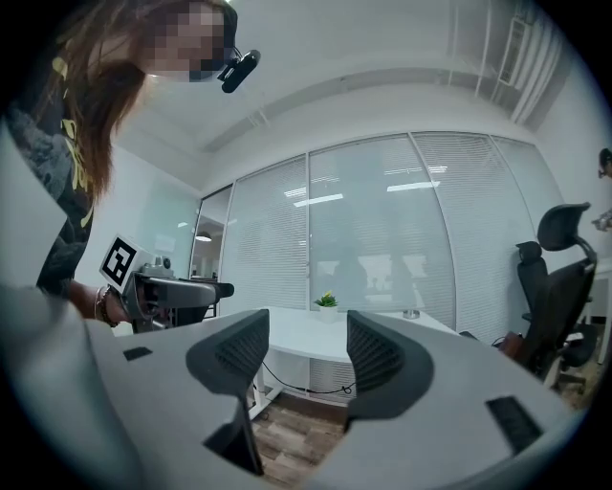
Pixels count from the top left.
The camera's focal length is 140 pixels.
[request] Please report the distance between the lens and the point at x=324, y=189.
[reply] approximately 4 ft
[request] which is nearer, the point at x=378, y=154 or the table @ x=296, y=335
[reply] the table @ x=296, y=335
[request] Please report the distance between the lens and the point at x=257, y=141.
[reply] approximately 6 ft
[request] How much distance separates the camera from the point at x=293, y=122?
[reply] approximately 6 ft
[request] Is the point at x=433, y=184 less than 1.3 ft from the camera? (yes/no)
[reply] no
